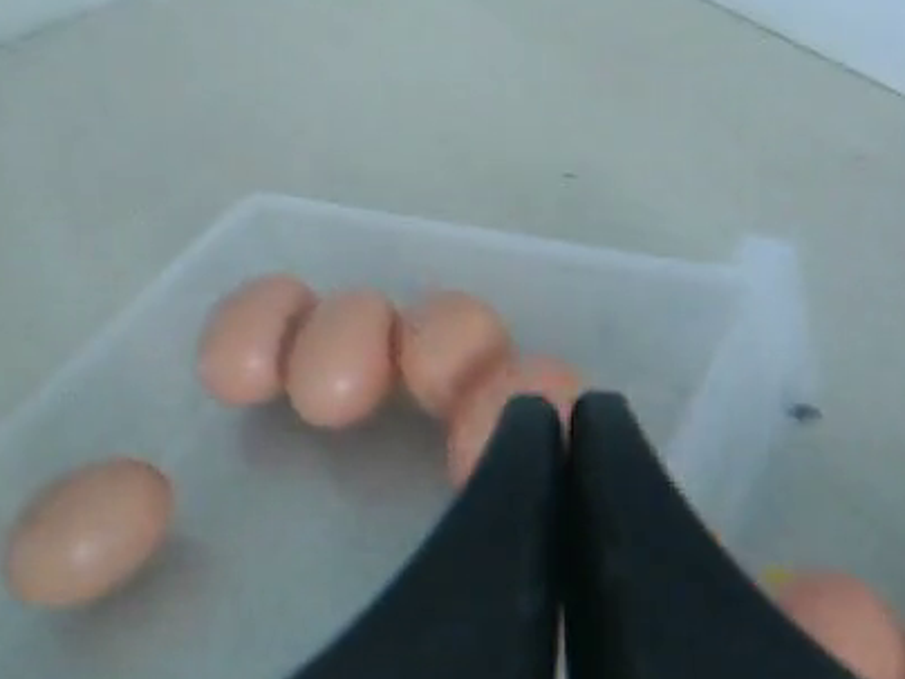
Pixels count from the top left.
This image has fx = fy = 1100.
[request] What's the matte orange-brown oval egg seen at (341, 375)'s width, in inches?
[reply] It measures about 1.5 in.
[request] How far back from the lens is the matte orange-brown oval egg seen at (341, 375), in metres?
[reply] About 0.403 m.
